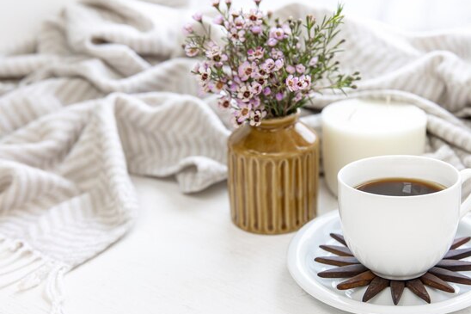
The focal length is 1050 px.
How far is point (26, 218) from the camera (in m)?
0.912
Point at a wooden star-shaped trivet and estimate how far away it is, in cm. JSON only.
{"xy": [398, 286], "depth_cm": 74.9}
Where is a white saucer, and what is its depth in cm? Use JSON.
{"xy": [382, 299], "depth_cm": 74.4}
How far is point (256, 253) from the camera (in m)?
0.843
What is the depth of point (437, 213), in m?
0.727
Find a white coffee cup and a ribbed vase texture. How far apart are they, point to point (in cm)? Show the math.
White coffee cup: at (403, 218), depth ≈ 72.4 cm
Ribbed vase texture: at (273, 175), depth ≈ 85.1 cm
Difference in the image plane ≈ 9.4 cm
Depth difference = 85.1 - 72.4 = 12.7 cm
Total distance = √(difference in the image plane² + depth difference²) = √(9.4² + 12.7²) = 15.8 cm
